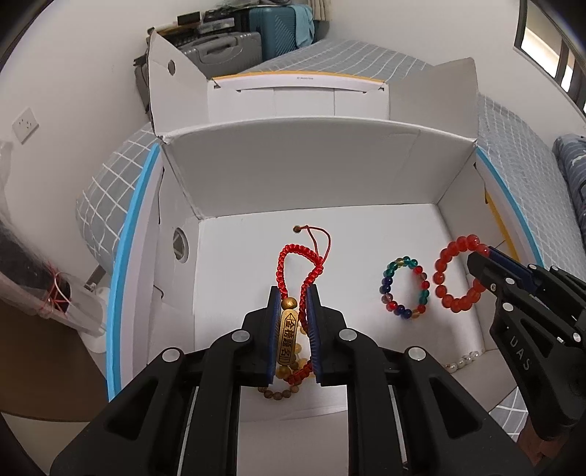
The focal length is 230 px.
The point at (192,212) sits 23 centimeters from the camera.
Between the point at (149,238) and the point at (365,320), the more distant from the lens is the point at (365,320).
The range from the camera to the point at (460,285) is 22 centimeters.
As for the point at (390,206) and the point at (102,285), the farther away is the point at (102,285).
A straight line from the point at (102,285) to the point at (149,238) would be 101 centimeters long.
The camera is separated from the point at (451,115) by 21 centimeters.
